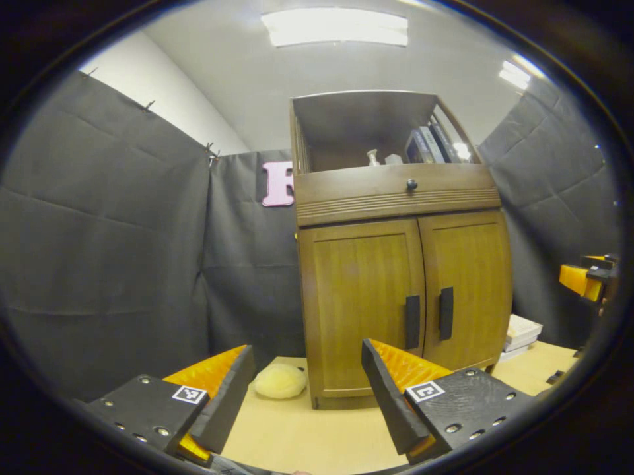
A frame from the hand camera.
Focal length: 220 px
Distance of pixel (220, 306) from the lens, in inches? It's about 37.0 in away.
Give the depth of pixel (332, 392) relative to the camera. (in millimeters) Estimated at 374 mm.
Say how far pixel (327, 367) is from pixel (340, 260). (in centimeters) Roughly 26.9 cm.
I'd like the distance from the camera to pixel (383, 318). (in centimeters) 39.3 cm from the camera.
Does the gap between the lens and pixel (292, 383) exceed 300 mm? Yes.
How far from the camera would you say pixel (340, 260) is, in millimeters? Approximately 400 mm.
